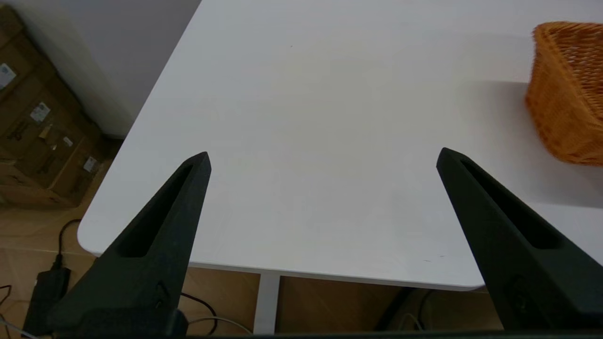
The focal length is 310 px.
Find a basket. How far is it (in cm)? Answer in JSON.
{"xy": [568, 89], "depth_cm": 32.9}
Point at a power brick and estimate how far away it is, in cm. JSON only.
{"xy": [44, 286], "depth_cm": 93.0}
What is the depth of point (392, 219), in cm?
32.9
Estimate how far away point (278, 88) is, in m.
0.438
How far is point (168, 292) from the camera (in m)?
0.079
